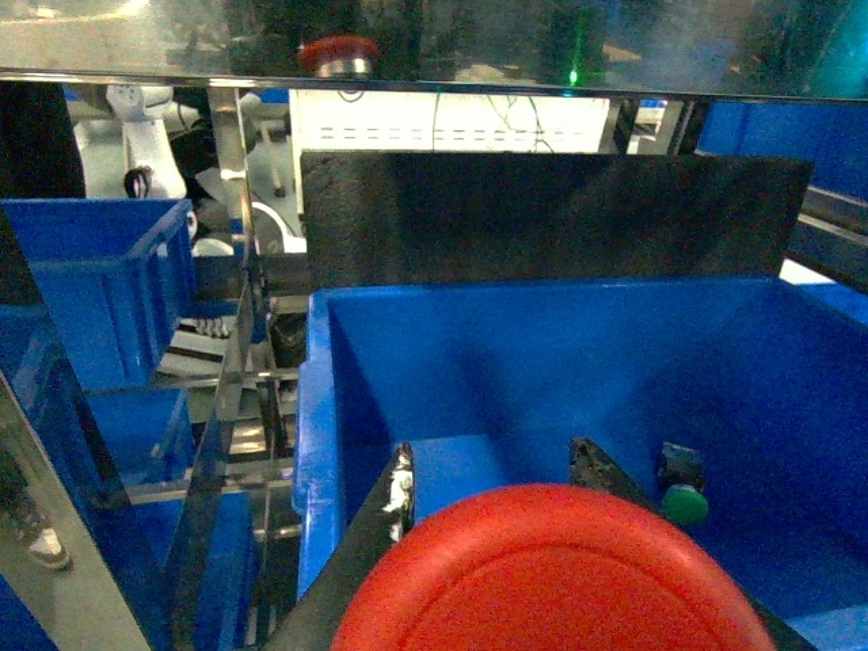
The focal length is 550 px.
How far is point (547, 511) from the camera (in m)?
0.063
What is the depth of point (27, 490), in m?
0.194
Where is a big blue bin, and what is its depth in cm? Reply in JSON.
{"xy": [316, 406], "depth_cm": 32.9}
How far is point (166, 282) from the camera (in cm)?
72.5
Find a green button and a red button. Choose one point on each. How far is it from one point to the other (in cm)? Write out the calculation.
Green button: pixel (682, 491), depth ≈ 47.0 cm
Red button: pixel (548, 575), depth ≈ 5.9 cm
Gap in the image plane ≈ 21.9 cm
Depth gap = 47.0 − 5.9 = 41.1 cm
Straight-line distance = √(gap in the image plane² + depth gap²) = √(21.9² + 41.1²) = 46.6 cm
